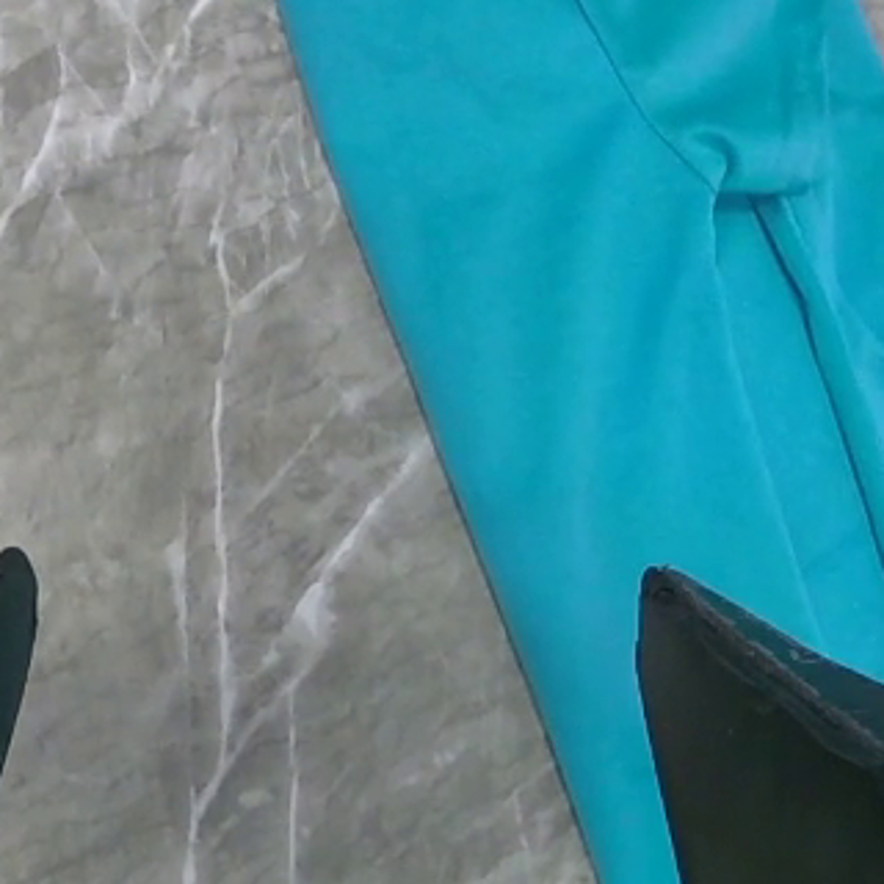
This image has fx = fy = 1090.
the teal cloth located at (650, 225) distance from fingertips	24.7 cm
